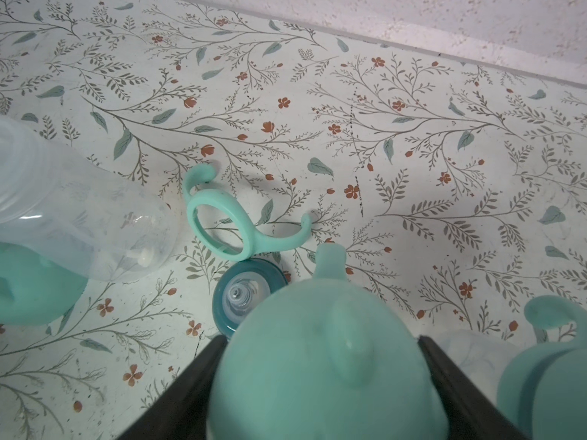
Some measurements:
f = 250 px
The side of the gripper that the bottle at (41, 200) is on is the left.
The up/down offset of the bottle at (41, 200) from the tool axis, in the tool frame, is 3.0 cm up.
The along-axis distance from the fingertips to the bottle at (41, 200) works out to 6.0 cm.
